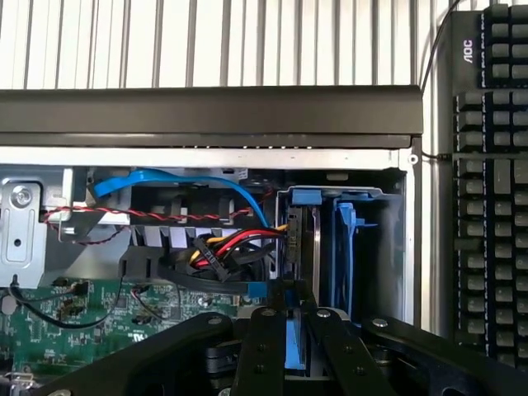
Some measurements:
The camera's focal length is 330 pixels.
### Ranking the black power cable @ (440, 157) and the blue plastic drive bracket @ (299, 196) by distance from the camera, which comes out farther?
the black power cable

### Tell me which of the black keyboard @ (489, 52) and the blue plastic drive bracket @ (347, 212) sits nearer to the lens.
the blue plastic drive bracket

